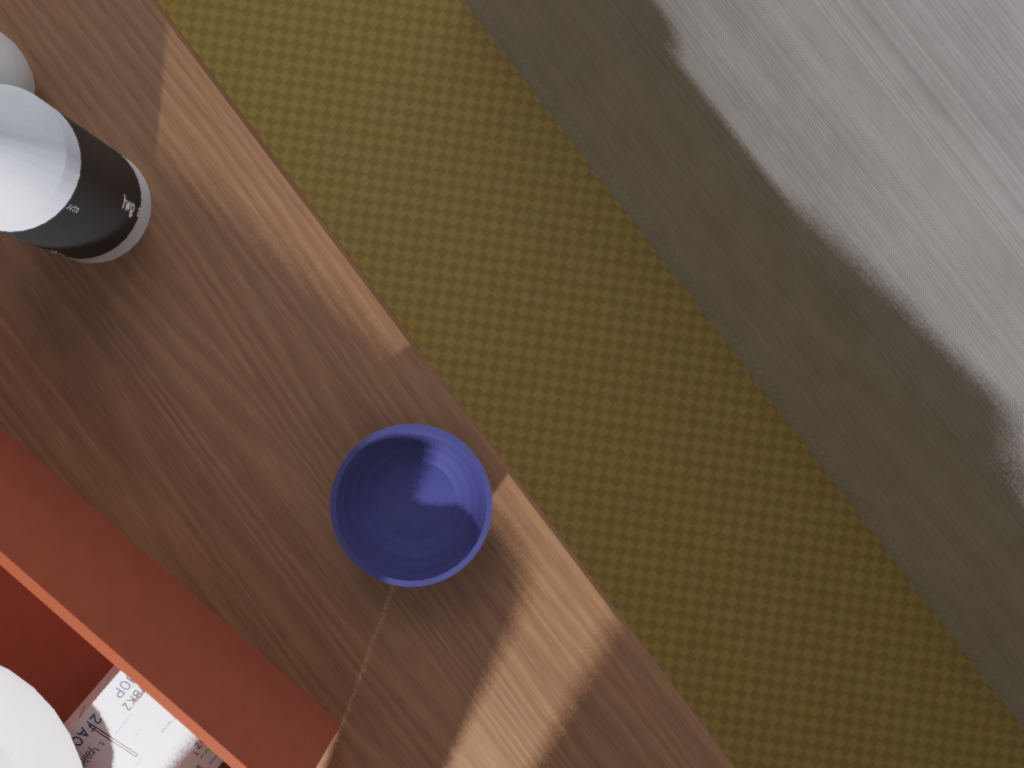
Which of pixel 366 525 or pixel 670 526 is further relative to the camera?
pixel 670 526

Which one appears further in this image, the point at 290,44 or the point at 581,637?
the point at 290,44

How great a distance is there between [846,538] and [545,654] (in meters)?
0.81

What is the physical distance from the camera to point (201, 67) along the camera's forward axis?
0.56m

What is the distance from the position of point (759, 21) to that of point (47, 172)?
42.8 cm

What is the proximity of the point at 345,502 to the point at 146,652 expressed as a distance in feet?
0.41

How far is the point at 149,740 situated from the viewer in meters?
0.51

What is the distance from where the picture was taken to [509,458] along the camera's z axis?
1.26 metres

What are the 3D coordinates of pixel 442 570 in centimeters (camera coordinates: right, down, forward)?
(-3.6, 9.6, 52.1)

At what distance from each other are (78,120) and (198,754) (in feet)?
1.13

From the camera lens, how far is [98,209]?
494 millimetres

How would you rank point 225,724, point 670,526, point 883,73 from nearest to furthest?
point 225,724, point 883,73, point 670,526

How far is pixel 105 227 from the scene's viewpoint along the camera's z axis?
1.678 feet

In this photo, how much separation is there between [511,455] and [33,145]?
0.87m

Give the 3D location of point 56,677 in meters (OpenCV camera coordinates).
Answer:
(-0.244, 0.157, 0.542)

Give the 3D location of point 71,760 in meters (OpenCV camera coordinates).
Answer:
(-0.209, 0.179, 0.481)

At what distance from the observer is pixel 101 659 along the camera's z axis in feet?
1.78

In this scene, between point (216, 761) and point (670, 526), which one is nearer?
point (216, 761)

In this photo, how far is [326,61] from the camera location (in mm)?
1282

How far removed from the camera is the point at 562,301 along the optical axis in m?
1.27

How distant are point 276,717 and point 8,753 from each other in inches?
5.21

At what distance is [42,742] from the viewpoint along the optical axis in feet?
1.59

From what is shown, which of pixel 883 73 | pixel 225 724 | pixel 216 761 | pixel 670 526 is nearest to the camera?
pixel 225 724
